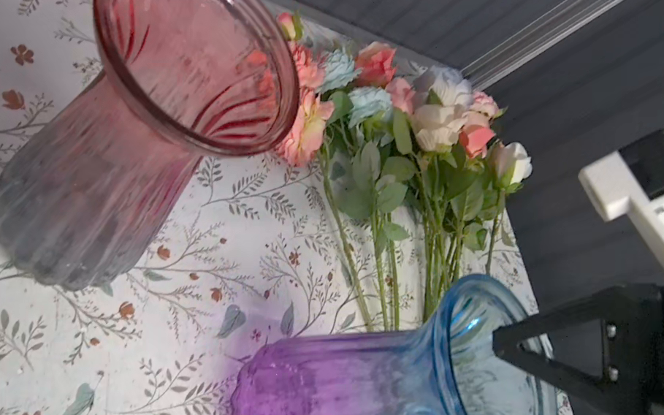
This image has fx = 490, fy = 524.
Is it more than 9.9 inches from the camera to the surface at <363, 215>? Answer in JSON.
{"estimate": true}
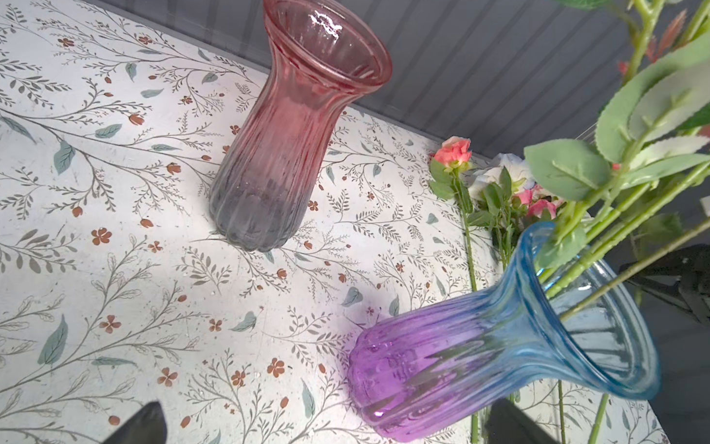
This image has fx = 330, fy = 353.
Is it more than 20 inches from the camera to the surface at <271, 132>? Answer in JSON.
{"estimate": false}
